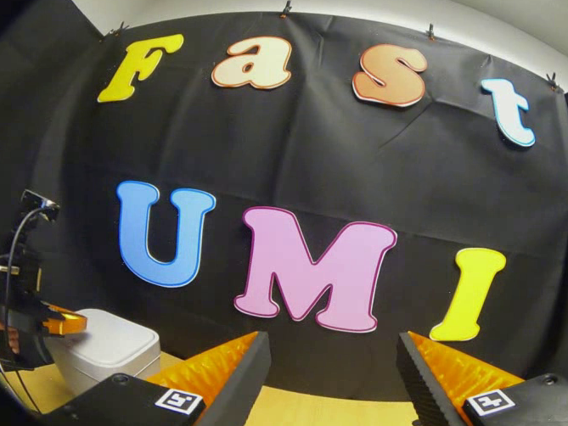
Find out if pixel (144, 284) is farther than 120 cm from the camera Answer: No.
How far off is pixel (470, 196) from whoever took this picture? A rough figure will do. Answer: Around 54 cm.
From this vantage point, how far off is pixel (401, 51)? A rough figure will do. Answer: Around 62 cm.
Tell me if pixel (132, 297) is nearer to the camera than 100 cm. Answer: Yes.
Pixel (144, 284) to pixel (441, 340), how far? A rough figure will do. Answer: Around 86 cm.
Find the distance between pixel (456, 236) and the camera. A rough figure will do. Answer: Around 54 cm.
